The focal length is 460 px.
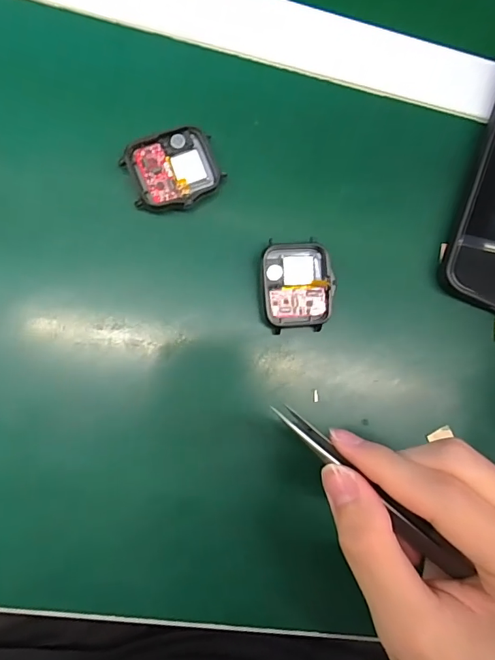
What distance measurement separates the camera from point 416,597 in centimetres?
17.3

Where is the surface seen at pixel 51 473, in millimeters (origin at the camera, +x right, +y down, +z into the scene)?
(-101, 74, 237)

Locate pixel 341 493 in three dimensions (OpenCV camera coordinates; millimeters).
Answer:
(38, 67, 189)

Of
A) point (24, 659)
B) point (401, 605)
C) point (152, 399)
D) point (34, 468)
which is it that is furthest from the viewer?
point (24, 659)

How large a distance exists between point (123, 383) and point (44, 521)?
0.079m

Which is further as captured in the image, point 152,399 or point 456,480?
point 152,399

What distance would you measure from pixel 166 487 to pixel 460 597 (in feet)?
0.487

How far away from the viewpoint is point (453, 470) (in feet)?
0.599

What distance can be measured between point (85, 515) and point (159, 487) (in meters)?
0.040

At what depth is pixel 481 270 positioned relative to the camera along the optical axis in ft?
1.211

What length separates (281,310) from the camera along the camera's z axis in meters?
0.241

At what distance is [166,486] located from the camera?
253 millimetres

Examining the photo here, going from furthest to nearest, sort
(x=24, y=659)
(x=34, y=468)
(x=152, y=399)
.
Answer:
1. (x=24, y=659)
2. (x=152, y=399)
3. (x=34, y=468)

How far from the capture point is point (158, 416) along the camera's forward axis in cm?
26.2

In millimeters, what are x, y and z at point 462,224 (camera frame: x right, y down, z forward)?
(122, -60, 261)

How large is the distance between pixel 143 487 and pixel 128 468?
0.013m

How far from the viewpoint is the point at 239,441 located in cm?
26.4

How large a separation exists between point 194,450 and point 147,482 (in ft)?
0.100

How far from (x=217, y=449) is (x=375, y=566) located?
0.371 ft

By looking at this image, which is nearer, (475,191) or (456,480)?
(456,480)

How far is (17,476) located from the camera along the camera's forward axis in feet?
0.755

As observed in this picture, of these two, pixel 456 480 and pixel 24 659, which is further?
pixel 24 659

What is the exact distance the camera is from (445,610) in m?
0.175
